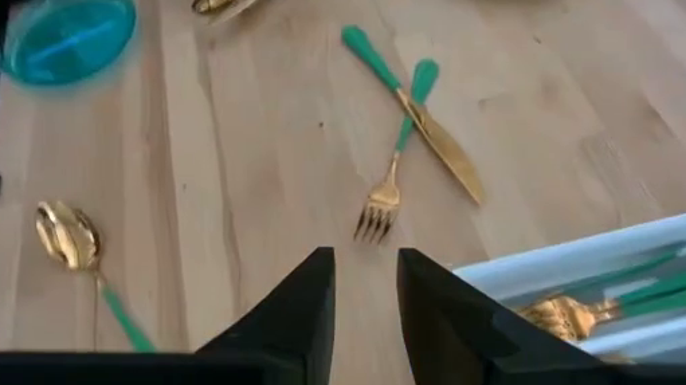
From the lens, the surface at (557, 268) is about 0.299 metres away.
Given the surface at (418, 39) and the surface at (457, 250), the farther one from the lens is the surface at (418, 39).
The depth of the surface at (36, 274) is 0.351 metres.
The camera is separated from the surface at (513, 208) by 0.350 metres.
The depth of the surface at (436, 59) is 0.423 metres.
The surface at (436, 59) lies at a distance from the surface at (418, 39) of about 0.032 metres.
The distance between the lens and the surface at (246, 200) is 0.369 metres.
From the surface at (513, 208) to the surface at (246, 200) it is 0.218 metres.
